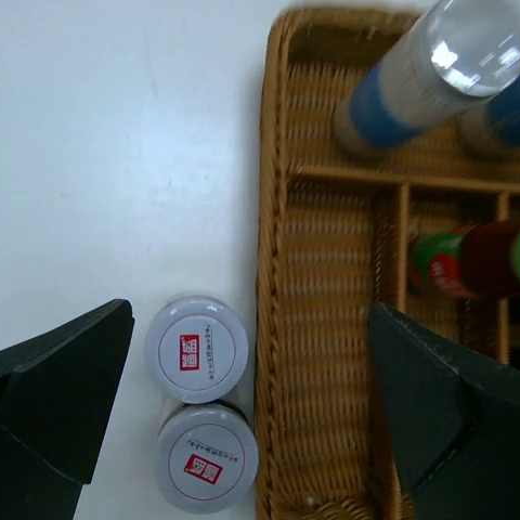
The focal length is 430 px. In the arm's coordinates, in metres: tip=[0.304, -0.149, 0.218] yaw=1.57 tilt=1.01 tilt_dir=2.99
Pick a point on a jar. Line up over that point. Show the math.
Jar: pixel (197, 343)
Going straight down, the gripper lands at: (215, 311)
Gap right in the picture ≈ -0.010 m
Gap up in the picture ≈ -0.018 m
Picture right, in the arm's axes = (cos(yaw), sin(yaw)) = (cos(1.57), sin(1.57)) = (0.001, 1.000)
Picture up, in the arm's axes = (-sin(yaw), cos(yaw)) = (-1.000, 0.001)
Move = gap right · picture right + gap up · picture up = -0.010 · (0.001, 1.000) + (-0.018) · (-1.000, 0.001) = (0.018, -0.010) m
New position = tip + move = (0.304, -0.149) + (0.018, -0.010) = (0.322, -0.159) m
Length of the move = √(0.018² + (-0.010)²) = 0.021 m
Lined up before moving (within 0.02 m)? 0.021 ≥ 0.02, so no
